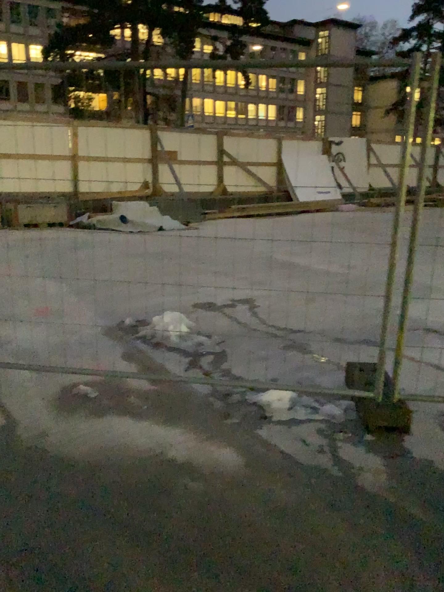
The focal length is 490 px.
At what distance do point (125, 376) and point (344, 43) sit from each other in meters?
2.43

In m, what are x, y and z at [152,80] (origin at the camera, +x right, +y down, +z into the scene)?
(-0.36, -1.10, 2.59)

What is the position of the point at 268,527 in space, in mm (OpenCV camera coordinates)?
(198, 997, 2051)

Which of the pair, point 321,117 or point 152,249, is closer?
point 321,117

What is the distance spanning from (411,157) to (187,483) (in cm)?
197

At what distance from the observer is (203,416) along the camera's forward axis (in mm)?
2924

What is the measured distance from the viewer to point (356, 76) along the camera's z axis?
8.08 feet

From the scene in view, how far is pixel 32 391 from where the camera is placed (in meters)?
3.15

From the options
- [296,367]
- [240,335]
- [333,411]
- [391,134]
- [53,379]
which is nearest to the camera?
[391,134]

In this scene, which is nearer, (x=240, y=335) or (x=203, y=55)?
(x=203, y=55)

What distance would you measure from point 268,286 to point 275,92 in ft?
3.38

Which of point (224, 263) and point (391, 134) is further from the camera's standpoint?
point (224, 263)

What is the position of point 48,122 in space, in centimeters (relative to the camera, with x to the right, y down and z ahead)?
(-96, -93, 272)

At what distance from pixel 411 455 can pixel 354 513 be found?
0.58 m

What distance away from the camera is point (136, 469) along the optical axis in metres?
2.39

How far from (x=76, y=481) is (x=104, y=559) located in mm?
509

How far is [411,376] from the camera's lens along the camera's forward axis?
9.65ft

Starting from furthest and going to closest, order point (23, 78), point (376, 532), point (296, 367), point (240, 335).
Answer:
1. point (240, 335)
2. point (296, 367)
3. point (23, 78)
4. point (376, 532)

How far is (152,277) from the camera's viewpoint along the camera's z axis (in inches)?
114

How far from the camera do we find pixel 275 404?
300 centimetres

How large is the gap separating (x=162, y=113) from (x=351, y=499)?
215cm

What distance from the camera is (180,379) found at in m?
3.39

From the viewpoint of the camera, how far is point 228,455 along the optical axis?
8.29 feet
